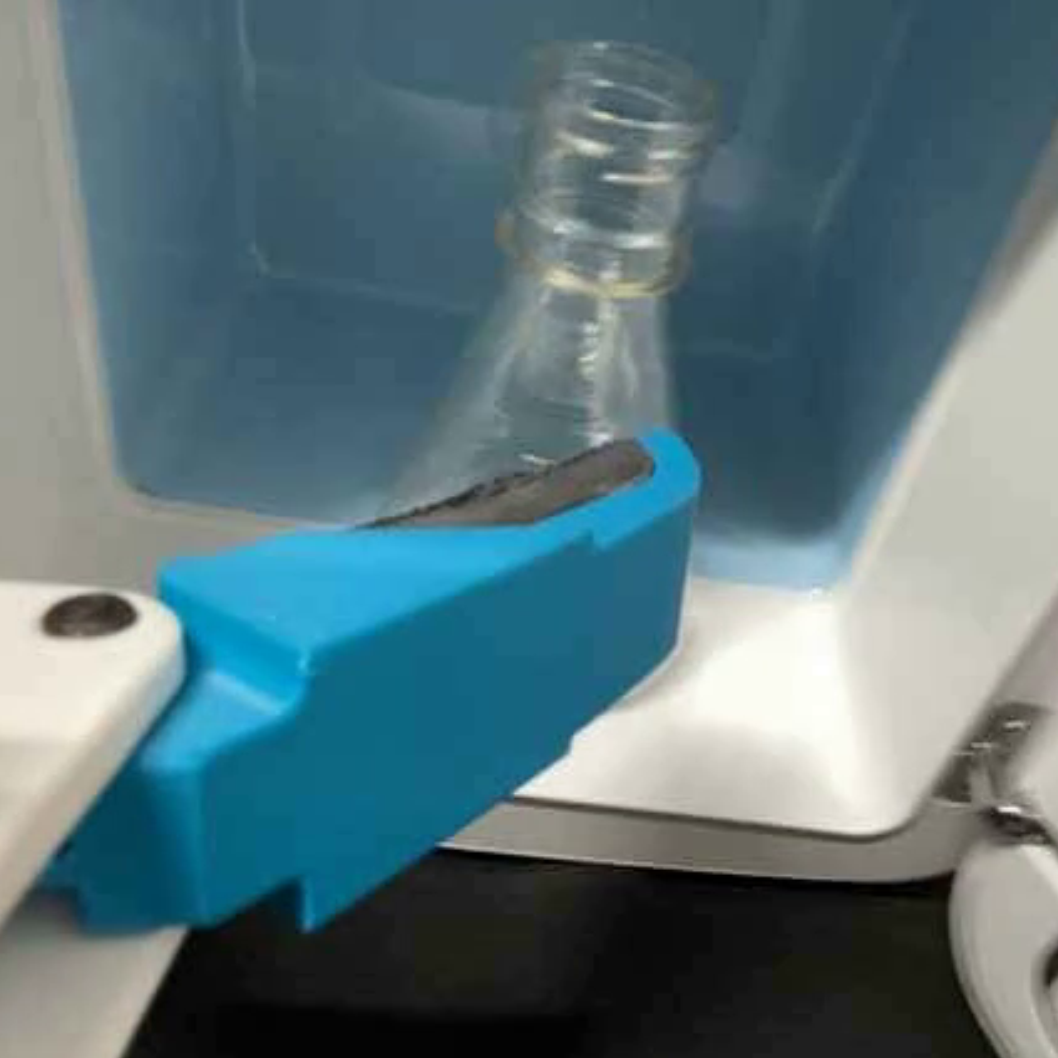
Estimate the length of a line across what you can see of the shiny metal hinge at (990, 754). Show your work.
Real span ≈ 2.6 cm
Edges: (990, 711), (992, 833)
Span in the image = √((992 - 990)² + (833 - 711)²) = 122 px
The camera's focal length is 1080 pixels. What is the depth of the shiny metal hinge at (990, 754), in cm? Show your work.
Distance = focal length × real span / span in the image = 1080 × 2.6 / 122 = 23.0 cm
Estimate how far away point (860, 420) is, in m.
0.314
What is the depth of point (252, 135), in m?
0.344
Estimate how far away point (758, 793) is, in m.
0.263
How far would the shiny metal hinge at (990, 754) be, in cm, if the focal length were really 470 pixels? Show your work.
Distance = focal length × real span / span in the image = 470 × 2.6 / 122 = 10.0 cm
